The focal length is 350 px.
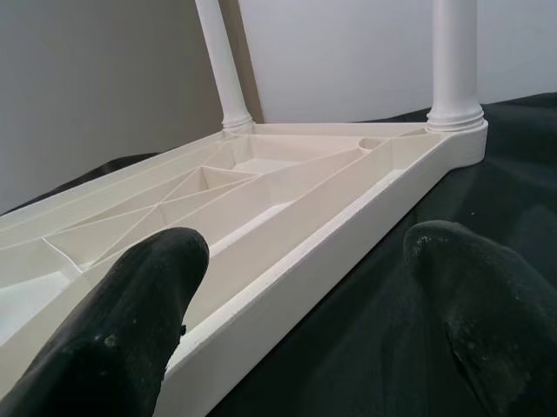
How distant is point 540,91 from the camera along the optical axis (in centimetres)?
44.9

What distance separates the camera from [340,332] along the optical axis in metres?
0.16

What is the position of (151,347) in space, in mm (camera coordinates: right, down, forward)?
(-25, 28, 68)

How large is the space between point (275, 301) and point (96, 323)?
3.92 inches

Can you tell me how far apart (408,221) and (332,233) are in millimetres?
82

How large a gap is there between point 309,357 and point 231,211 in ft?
0.49

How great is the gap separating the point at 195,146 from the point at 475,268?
0.43m

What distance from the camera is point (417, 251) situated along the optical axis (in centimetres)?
9.2

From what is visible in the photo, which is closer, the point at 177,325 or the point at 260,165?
the point at 177,325

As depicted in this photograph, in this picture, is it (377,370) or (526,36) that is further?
(526,36)

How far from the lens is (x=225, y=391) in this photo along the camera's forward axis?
136 mm

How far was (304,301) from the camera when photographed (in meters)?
0.17

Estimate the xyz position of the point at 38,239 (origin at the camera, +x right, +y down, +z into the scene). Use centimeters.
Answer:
(-19.0, 2.8, 27.9)

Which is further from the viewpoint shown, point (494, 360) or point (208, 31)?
point (208, 31)

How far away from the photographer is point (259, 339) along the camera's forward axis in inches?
5.82

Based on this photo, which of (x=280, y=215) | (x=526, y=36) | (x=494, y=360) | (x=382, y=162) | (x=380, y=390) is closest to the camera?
(x=494, y=360)

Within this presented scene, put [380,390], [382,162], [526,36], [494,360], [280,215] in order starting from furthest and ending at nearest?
[526,36] → [382,162] → [280,215] → [380,390] → [494,360]

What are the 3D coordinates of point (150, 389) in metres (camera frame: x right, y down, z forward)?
(-0.025, 0.036, 0.067)

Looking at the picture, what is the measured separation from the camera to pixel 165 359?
74 mm

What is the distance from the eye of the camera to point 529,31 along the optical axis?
17.09 inches

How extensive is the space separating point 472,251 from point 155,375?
0.07 metres

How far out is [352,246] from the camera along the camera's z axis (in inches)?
7.58

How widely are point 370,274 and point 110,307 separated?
15.3 centimetres
